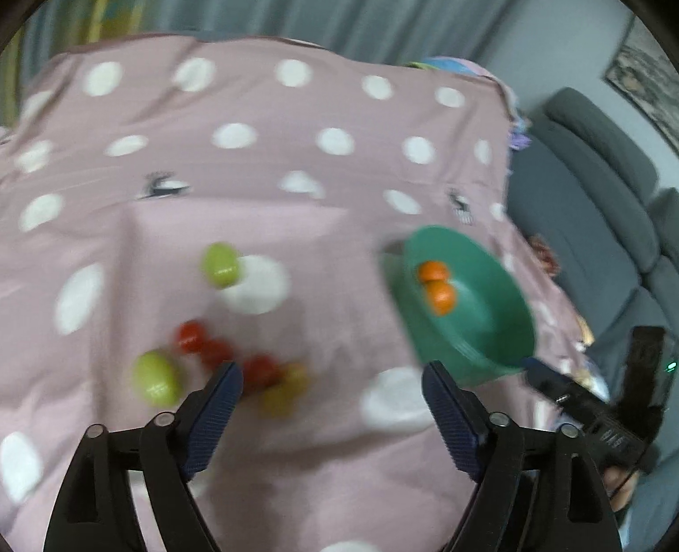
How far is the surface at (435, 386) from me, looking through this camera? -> 93 mm
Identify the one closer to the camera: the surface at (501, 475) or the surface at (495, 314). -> the surface at (501, 475)
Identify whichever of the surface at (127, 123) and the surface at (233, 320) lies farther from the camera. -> the surface at (127, 123)
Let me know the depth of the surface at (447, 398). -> 82 mm
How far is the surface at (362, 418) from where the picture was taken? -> 217 mm
